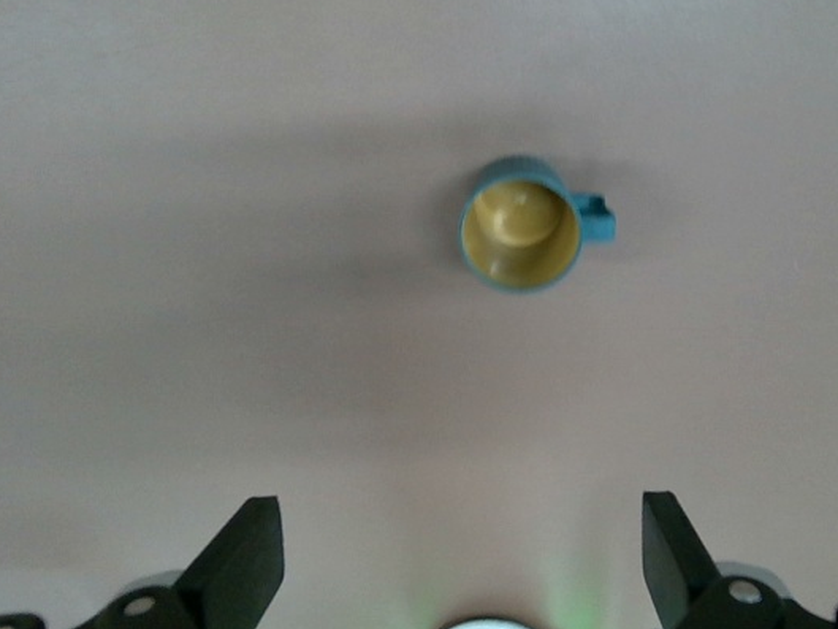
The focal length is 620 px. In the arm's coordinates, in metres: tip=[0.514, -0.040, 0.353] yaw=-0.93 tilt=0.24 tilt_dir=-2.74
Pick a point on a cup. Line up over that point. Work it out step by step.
Cup: at (525, 227)
Where the gripper would land: (508, 208)
Offset right in the image ≈ 0.012 m
Offset up in the image ≈ -0.015 m
Image right, in the arm's axes = (cos(yaw), sin(yaw)) = (cos(-0.93), sin(-0.93)) = (0.598, -0.802)
Image up, in the arm's axes = (-sin(yaw), cos(yaw)) = (0.802, 0.598)
Move = offset right × image right + offset up × image up = 0.012 × (0.598, -0.802) + (-0.015) × (0.802, 0.598) = (-0.005, -0.019) m
Goal = tip + move = (0.514, -0.040) + (-0.005, -0.019) = (0.509, -0.059) m
Distance to move = √((-0.005)² + (-0.019)²) = 0.01965 m
Lined up before the move (within 0.02 m)? 0.01965 < 0.02, so yes
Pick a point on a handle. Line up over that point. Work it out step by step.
Handle: at (596, 216)
Where the gripper would land: (508, 208)
Offset right in the image ≈ 0.066 m
Offset up in the image ≈ 0.005 m
Image right, in the arm's axes = (cos(yaw), sin(yaw)) = (cos(-0.93), sin(-0.93)) = (0.598, -0.802)
Image up, in the arm's axes = (-sin(yaw), cos(yaw)) = (0.802, 0.598)
Move = offset right × image right + offset up × image up = 0.066 × (0.598, -0.802) + 0.005 × (0.802, 0.598) = (0.043, -0.050) m
Goal = tip + move = (0.514, -0.040) + (0.043, -0.050) = (0.557, -0.090) m
Distance to move = √(0.043² + (-0.050)²) = 0.066 m
Lined up before the move (within 0.02 m)? 0.066 ≥ 0.02, so no
